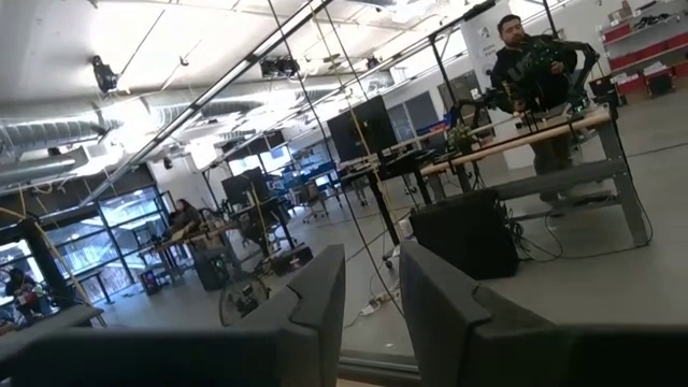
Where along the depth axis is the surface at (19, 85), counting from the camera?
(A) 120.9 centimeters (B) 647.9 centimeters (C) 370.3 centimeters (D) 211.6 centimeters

(C)

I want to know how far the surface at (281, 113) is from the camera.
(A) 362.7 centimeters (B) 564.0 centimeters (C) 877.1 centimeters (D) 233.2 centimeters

(B)

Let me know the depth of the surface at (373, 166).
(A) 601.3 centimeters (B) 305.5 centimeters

(B)

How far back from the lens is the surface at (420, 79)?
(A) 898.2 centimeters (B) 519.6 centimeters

(B)

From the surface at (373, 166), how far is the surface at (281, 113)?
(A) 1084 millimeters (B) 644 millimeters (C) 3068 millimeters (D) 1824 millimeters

(C)

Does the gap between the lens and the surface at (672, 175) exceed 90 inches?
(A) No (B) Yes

(B)

